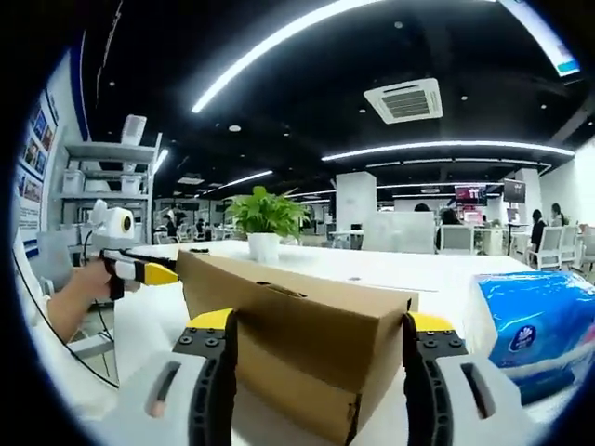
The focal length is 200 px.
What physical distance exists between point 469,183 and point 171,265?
6681 mm

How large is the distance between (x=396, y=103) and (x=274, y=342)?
2839 mm

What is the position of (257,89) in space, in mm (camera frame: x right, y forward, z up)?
(-775, 2110, 1862)

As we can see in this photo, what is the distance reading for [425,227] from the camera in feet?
3.425

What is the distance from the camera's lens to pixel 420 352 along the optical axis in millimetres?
61

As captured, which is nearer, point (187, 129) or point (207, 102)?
point (207, 102)

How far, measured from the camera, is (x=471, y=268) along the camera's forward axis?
1.844ft

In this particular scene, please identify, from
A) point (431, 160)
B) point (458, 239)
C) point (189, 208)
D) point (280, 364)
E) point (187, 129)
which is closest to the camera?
point (280, 364)

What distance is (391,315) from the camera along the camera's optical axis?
3.18 inches

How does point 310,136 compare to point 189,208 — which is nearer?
point 310,136

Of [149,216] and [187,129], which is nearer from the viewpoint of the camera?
[149,216]

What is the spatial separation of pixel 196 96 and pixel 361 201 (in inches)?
201.78

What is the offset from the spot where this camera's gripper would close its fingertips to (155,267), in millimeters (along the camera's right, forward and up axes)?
(-203, 48, 6)

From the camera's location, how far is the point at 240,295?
0.394 ft

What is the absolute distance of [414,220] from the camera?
109.9 cm

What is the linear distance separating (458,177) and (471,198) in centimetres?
280.2

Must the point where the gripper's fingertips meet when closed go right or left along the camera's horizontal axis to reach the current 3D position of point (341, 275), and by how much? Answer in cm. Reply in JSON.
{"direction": "right", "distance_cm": 8.0}

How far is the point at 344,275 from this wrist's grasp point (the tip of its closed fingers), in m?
0.521

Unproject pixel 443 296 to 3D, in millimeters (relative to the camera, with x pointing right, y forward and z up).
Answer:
(305, 366, -166)

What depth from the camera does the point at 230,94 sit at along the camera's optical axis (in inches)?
82.97

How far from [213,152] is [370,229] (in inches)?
159.29

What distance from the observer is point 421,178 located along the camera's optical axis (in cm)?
506.4

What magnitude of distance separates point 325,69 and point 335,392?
2604 mm

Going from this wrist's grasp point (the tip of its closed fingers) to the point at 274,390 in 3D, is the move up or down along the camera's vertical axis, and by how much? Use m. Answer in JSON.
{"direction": "down", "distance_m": 0.064}

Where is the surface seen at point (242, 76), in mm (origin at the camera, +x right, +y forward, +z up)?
(-900, 1799, 1878)

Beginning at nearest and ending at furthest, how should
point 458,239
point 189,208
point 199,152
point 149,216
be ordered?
point 149,216
point 458,239
point 199,152
point 189,208

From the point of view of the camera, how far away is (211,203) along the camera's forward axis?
531.9 centimetres
